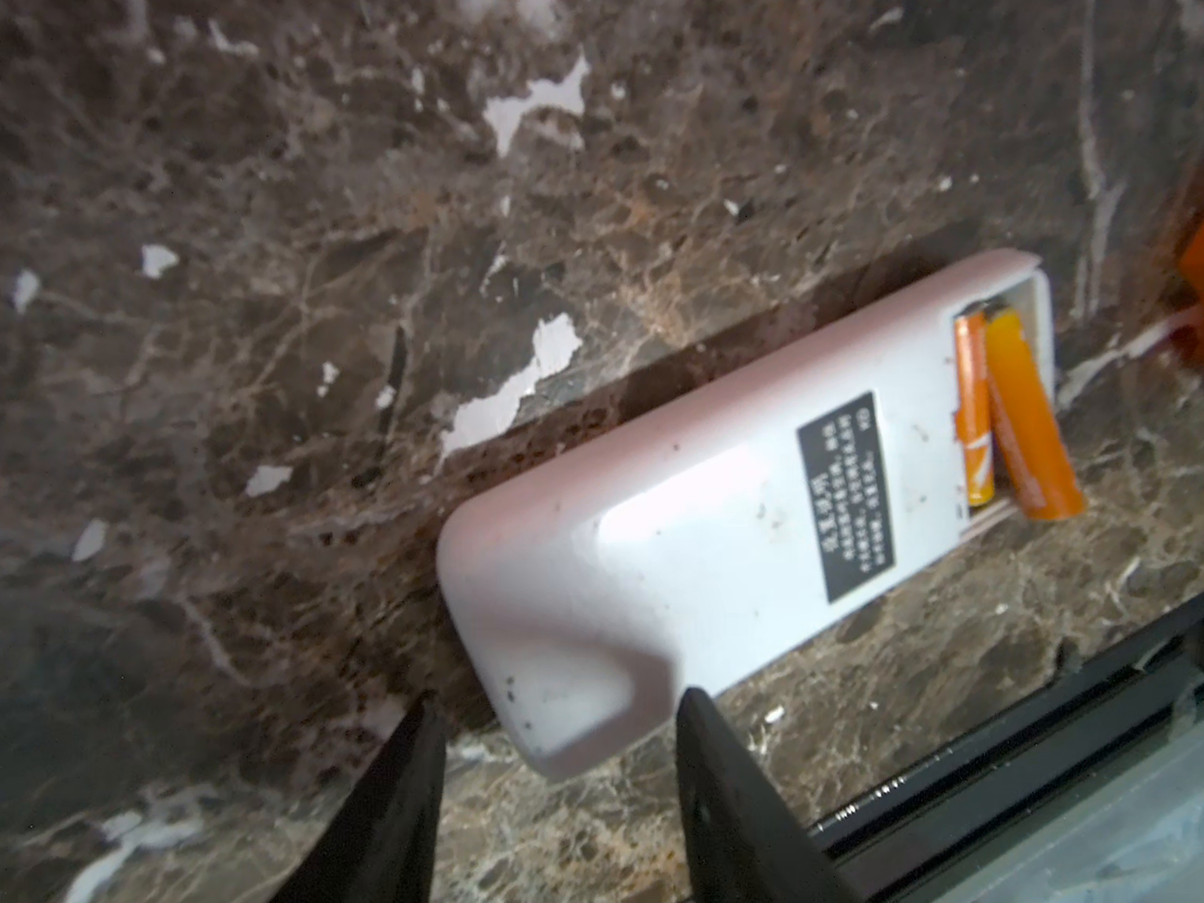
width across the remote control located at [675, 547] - 5.3 centimetres
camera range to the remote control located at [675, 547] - 9.0 centimetres
